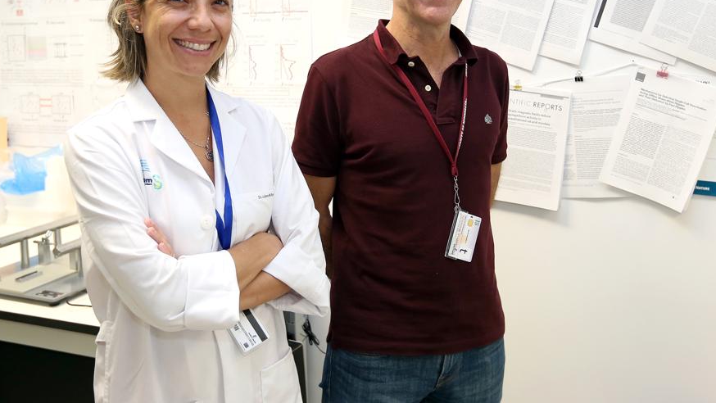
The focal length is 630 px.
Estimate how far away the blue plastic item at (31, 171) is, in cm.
236.7
